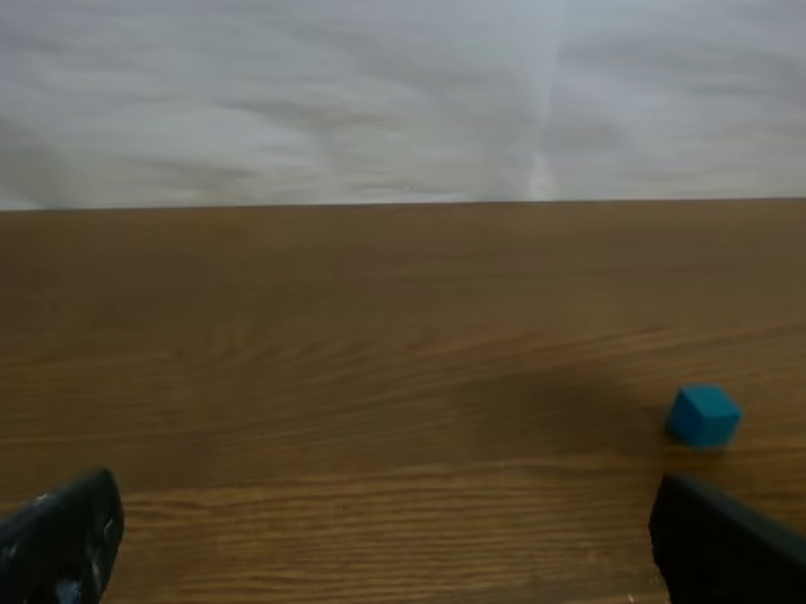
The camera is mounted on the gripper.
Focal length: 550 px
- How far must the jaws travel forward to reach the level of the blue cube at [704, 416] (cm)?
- approx. 19.2cm
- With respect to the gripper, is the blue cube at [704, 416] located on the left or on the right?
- right
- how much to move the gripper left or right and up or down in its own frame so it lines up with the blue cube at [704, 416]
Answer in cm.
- right: 17.4cm, then down: 12.5cm
